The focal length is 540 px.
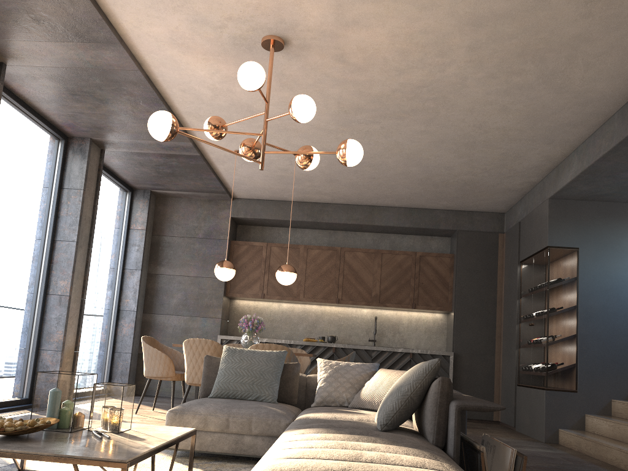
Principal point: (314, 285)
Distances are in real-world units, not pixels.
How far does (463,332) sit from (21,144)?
5.96 metres

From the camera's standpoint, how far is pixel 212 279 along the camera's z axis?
8.12 meters

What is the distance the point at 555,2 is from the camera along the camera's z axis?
3.40 meters

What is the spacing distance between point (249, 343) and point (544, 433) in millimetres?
3373

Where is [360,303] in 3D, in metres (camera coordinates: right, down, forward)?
(0.70, 0.28, 8.08)

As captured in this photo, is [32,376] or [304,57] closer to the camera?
[304,57]

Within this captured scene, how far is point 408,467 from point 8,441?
1565 mm

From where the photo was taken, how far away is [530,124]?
5105mm

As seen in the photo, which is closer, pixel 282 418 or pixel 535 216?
pixel 282 418

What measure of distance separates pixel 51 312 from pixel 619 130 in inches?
230

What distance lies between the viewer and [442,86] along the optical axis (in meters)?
4.53

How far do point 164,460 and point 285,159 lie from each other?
4038 mm

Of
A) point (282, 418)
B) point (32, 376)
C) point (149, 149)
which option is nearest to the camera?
point (282, 418)

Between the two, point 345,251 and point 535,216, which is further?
point 345,251

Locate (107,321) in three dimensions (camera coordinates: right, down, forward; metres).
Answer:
(-2.88, 0.50, 7.55)

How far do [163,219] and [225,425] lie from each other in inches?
213

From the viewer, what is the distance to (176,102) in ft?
17.1

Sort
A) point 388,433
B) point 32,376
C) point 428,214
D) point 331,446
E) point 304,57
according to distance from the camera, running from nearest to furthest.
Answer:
point 331,446 < point 388,433 < point 304,57 < point 32,376 < point 428,214

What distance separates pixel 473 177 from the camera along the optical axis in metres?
6.62

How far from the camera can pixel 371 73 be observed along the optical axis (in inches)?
174

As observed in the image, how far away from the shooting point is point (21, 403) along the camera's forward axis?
219 inches

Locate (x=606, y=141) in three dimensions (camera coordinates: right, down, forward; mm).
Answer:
(2641, -1294, 4895)

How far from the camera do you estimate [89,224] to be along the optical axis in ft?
20.7
